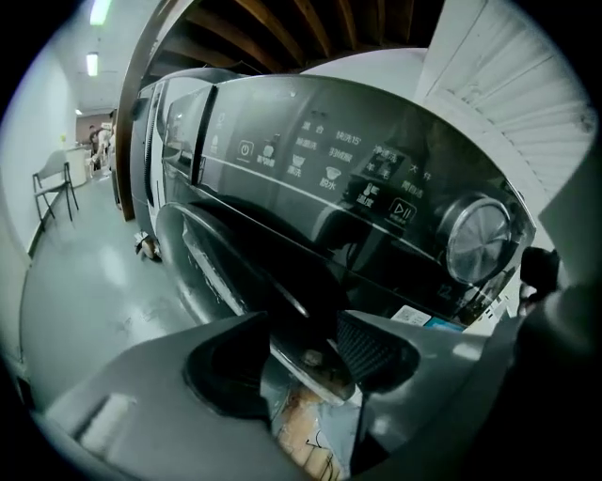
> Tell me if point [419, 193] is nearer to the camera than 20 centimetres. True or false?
true
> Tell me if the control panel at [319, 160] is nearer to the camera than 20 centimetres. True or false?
true
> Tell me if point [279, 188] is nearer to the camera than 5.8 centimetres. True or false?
false
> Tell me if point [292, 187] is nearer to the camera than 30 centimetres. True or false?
true
